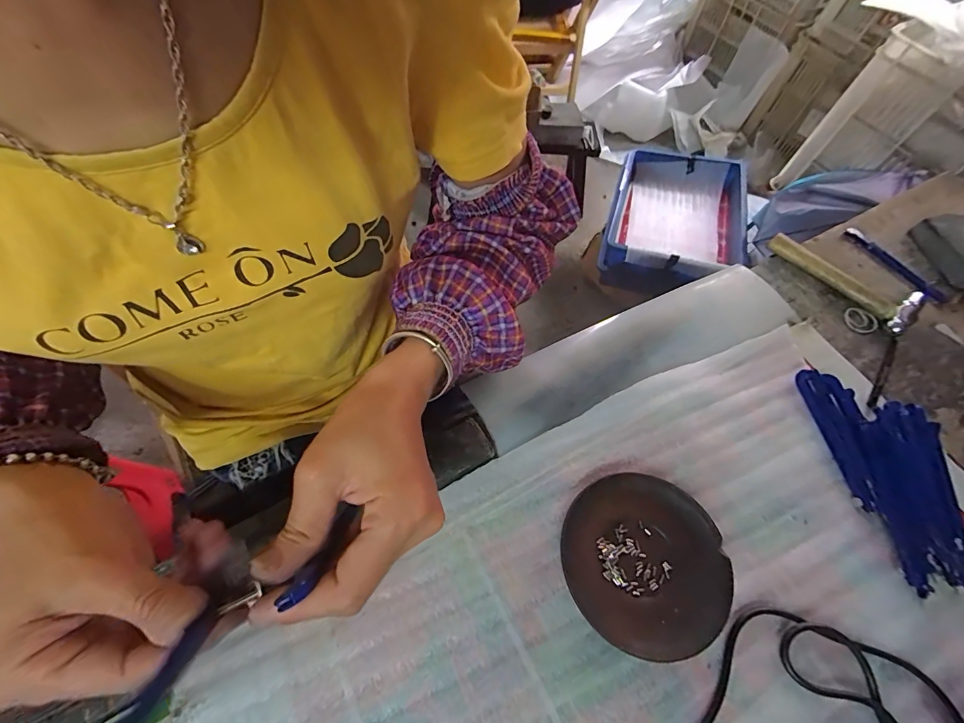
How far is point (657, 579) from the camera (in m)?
0.283
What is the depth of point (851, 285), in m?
0.440
